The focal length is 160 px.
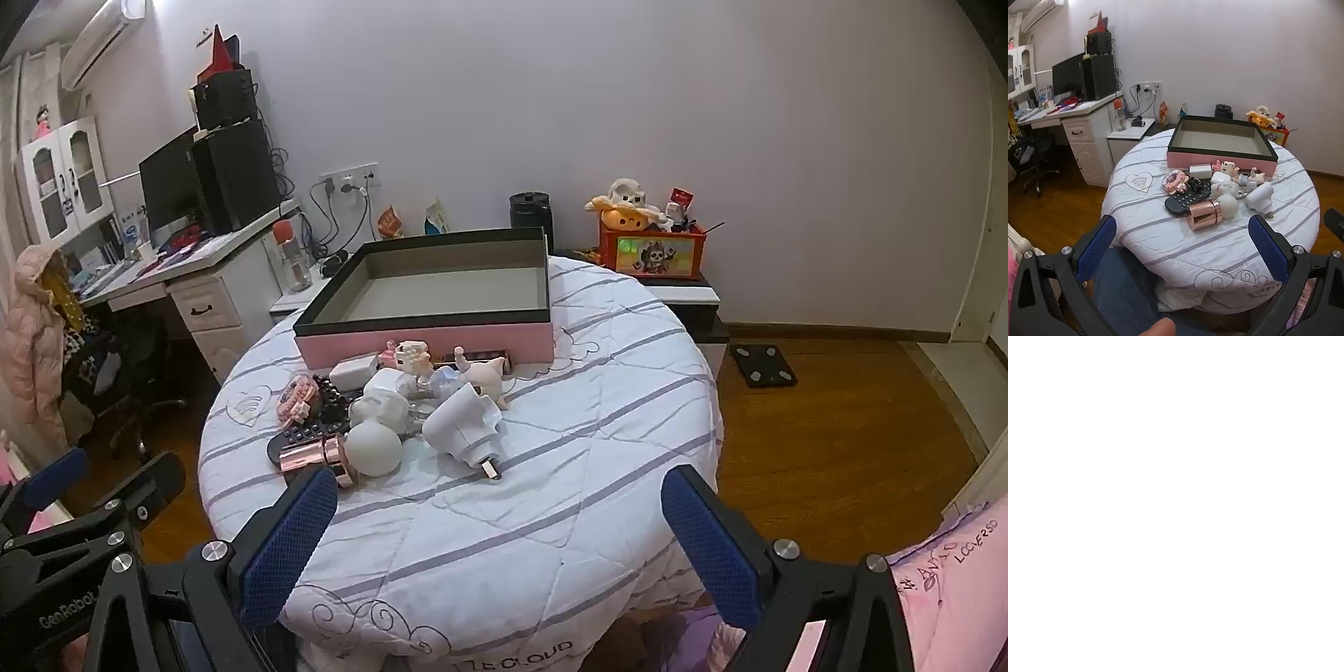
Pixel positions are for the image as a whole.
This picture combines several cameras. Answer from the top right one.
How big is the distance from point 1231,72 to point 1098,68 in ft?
3.384

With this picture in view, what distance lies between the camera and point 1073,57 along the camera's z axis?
98.3 centimetres

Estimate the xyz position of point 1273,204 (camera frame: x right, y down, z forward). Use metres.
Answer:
(0.213, 0.079, 0.295)

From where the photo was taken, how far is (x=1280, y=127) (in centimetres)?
107.3

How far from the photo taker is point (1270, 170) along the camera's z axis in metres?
0.361

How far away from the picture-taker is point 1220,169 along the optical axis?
1.174 ft

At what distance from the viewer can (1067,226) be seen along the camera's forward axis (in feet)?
3.290

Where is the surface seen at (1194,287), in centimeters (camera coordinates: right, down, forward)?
(2.7, 18.0, 18.9)

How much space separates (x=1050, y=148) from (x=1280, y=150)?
1.848 m

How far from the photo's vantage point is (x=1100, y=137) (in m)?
1.111

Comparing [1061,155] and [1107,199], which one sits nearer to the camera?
[1107,199]

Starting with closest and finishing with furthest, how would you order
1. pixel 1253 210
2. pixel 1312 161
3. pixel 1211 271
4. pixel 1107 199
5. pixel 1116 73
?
pixel 1211 271, pixel 1253 210, pixel 1107 199, pixel 1116 73, pixel 1312 161

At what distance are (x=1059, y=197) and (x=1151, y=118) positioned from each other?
1.190m

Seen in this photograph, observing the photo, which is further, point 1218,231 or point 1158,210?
point 1158,210

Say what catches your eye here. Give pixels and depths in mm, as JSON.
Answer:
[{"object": "white ball", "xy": [1227, 204], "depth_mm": 264}, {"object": "white charger block", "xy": [1200, 171], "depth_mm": 354}, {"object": "rose-gold cylinder", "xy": [1205, 213], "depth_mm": 249}, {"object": "white desk", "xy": [1081, 111], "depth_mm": 901}, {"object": "open pink box", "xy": [1210, 158], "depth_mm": 370}, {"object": "pink brick toy", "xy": [1174, 182], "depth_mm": 321}]

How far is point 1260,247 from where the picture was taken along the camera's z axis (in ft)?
0.270

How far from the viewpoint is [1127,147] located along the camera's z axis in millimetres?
1211

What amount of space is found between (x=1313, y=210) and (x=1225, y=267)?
0.264 metres
